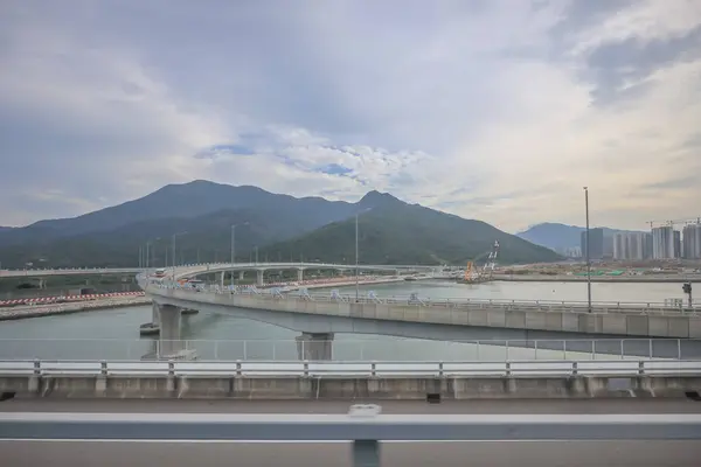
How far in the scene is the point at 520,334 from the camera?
2392 cm

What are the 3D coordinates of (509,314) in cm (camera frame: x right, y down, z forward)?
(810, 412, 2420)

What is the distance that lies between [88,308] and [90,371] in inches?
2850

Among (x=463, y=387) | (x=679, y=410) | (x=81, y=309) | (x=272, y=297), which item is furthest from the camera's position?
(x=81, y=309)

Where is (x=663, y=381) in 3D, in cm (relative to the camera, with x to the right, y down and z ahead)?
(830, 392, 1266)

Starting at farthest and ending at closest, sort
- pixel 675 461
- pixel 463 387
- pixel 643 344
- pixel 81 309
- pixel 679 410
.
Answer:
pixel 81 309
pixel 643 344
pixel 463 387
pixel 679 410
pixel 675 461

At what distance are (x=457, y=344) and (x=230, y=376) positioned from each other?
667 inches

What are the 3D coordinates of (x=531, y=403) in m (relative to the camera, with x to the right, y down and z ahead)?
(4.26, 4.01, 11.24)

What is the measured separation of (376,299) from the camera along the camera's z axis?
2966 cm

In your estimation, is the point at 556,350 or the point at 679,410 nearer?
the point at 679,410

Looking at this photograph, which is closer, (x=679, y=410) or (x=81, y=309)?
(x=679, y=410)

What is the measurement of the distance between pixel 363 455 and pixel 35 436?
1.56m

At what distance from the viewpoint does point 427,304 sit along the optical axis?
88.6 feet

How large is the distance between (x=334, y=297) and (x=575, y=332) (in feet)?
48.3

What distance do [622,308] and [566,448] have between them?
2423 centimetres

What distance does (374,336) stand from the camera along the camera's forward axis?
32.6 meters

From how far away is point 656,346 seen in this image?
2047 cm

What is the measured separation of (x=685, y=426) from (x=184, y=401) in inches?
458

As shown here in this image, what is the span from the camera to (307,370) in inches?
485

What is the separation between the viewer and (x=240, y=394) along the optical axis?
40.8 feet

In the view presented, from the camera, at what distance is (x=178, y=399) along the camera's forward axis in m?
12.0

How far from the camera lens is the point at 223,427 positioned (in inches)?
88.3

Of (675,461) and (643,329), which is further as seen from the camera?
(643,329)
